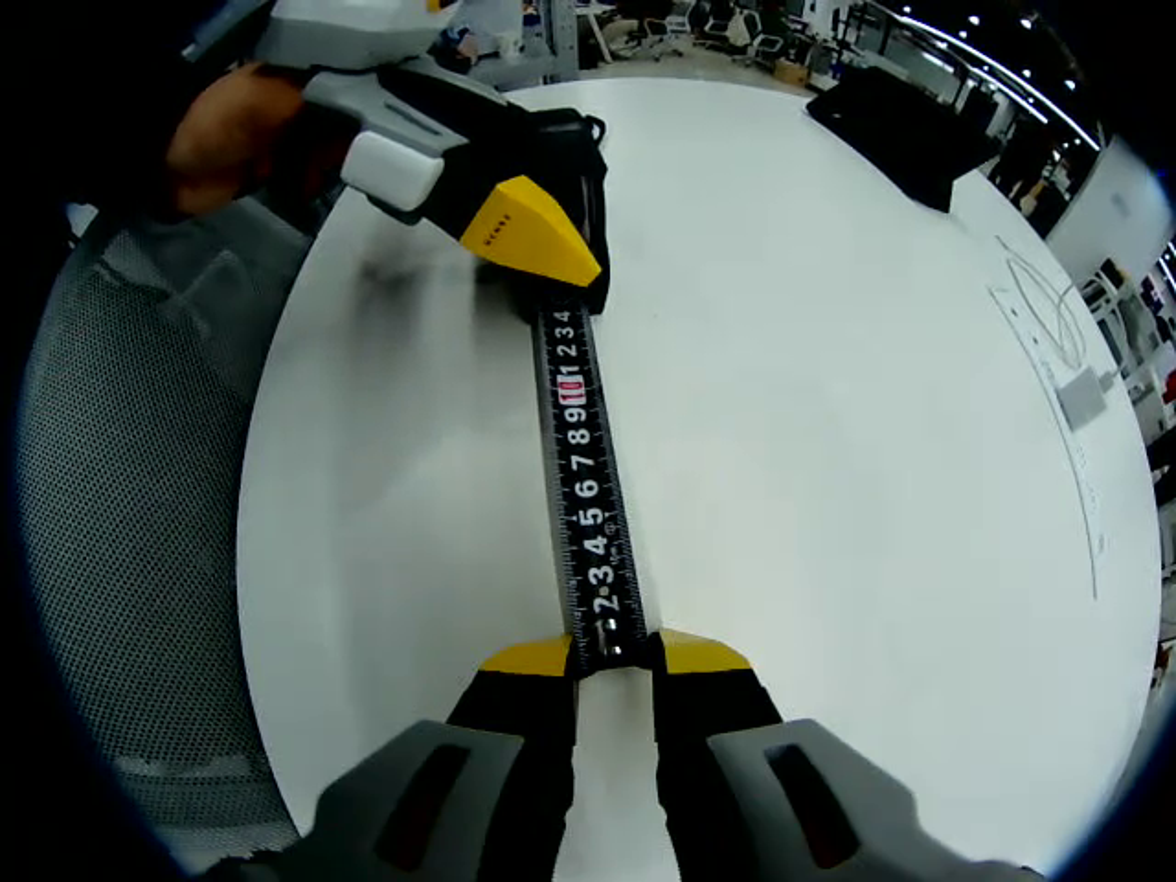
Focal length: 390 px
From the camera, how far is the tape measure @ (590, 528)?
roughly 121 millimeters
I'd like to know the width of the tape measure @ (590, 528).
roughly 23 millimeters
